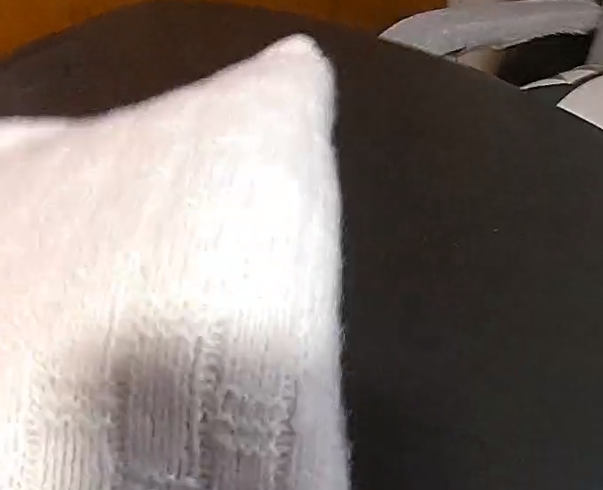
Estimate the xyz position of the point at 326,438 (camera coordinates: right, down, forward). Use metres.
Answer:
(0.006, 0.045, 0.124)

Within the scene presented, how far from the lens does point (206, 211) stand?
0.524 ft

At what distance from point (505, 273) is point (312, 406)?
126mm

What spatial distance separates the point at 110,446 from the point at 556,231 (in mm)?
210

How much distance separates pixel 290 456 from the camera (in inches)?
4.66

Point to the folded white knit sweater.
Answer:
(62, 365)

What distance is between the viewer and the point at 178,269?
0.473 ft

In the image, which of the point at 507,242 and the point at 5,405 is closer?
the point at 5,405

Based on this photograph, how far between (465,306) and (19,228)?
0.166 metres

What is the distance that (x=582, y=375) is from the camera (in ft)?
0.578

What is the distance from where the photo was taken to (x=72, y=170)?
0.198 metres

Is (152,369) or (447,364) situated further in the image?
(447,364)

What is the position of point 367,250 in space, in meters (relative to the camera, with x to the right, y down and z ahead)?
(0.027, 0.002, 0.230)

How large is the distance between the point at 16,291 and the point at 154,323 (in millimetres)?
57

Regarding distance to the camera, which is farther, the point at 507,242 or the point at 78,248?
the point at 507,242

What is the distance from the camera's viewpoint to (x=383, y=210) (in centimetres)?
25.5

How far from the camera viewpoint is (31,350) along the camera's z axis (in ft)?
0.449

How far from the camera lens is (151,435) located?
119mm
